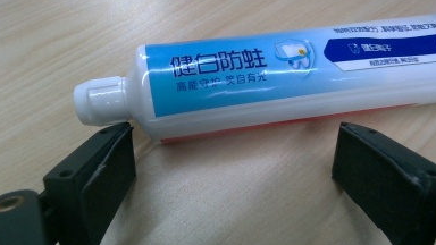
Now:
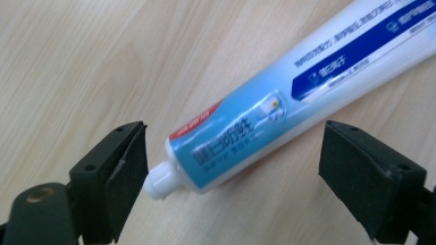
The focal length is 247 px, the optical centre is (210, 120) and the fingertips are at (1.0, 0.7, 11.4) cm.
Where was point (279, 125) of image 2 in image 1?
[299, 75]
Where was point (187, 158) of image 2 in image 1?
[161, 62]
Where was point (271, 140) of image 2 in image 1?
[282, 95]
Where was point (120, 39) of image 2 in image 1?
out of view
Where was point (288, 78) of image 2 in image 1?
[324, 38]
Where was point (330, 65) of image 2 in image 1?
[375, 45]
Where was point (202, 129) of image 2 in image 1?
[199, 41]
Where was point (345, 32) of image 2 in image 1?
[394, 28]
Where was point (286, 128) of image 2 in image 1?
[305, 89]
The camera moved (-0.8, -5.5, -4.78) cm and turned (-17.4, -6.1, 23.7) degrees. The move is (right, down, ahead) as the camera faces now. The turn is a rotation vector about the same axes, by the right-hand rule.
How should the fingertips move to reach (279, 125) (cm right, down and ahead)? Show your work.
Same point in image 1: (299, 75)
Lens distortion: small
Corrected for the turn = (299, 75) rotated by (17.4, 6.1, -23.7) degrees = (296, -58)
Parallax in y = -58 - 125 = -183 px
Pixels from centre = -58 - 120 = -178 px
Depth = (focal length * move down - pixels from centre * move ahead) / parallax = (247 * (-5.5) - (-178) * (-4.78)) / (-183) = (-1358.5 - 850.84) / (-183) = -2209.34 / (-183) = 12.1 cm
Right of the camera = (x - centre x) * depth / focal length = (279 - 210) * 12.1 / 247 = 3.4 cm
Down from the camera = (y - centre y) * depth / focal length = (125 - 120) * 12.1 / 247 = 0.2 cm
From the fingertips = (right, down, depth) - fingertips = (3.4, 0.2, 12.1) - (1.0, 0.7, 11.4) = (2.4, -0.5, 0.7) cm
Between the fingers? maybe
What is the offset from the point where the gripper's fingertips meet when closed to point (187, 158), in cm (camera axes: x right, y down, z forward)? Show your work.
Same point in image 1: (161, 62)
Lens distortion: small
Corrected for the turn = (161, 62) rotated by (17.4, 6.1, -23.7) degrees = (146, 1)
Parallax in y = 1 - 158 = -157 px
Pixels from centre = 1 - 120 = -119 px
Depth = (focal length * move down - pixels from centre * move ahead) / parallax = (247 * (-5.5) - (-119) * (-4.78)) / (-157) = (-1358.5 - 568.82) / (-157) = -1927.32 / (-157) = 12.3 cm
Right of the camera = (x - centre x) * depth / focal length = (187 - 210) * 12.3 / 247 = -1.1 cm
Down from the camera = (y - centre y) * depth / focal length = (158 - 120) * 12.3 / 247 = 1.9 cm
From the fingertips = (right, down, depth) - fingertips = (-1.1, 1.9, 12.3) - (1.0, 0.7, 11.4) = (-2.1, 1.2, 0.9) cm
Between the fingers? maybe
